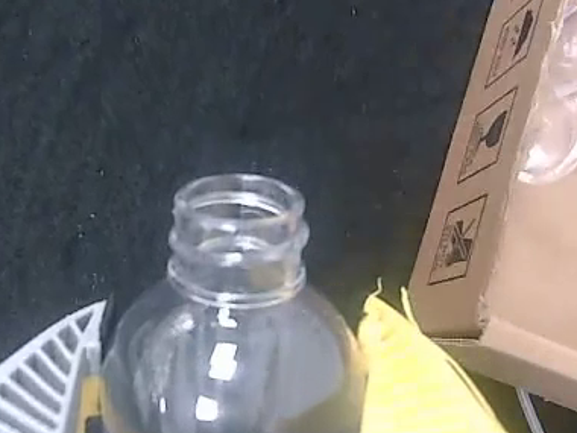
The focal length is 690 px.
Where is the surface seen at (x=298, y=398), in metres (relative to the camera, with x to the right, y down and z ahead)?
(0.001, 0.028, 0.107)

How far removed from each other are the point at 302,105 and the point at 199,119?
0.03m

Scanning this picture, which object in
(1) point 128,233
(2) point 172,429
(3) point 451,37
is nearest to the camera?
(2) point 172,429

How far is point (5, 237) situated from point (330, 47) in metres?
0.12

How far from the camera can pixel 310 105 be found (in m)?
0.22

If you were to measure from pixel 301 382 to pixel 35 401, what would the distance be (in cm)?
4.1

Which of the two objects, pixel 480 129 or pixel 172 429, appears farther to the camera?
pixel 480 129

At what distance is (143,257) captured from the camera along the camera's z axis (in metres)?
0.20

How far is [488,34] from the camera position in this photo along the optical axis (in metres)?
0.23

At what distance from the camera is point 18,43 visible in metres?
0.20

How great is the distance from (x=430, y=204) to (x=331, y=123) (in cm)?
3.9

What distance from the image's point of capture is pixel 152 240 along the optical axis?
196 millimetres

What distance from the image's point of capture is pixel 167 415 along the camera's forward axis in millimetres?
106

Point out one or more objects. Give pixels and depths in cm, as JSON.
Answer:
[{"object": "uncapped bottle", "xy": [227, 421], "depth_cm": 10.4}]

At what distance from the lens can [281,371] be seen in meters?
0.11

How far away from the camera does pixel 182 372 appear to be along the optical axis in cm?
10.7

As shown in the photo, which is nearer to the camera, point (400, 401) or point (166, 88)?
point (400, 401)

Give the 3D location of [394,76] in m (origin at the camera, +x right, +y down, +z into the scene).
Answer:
(0.033, -0.044, 0.225)
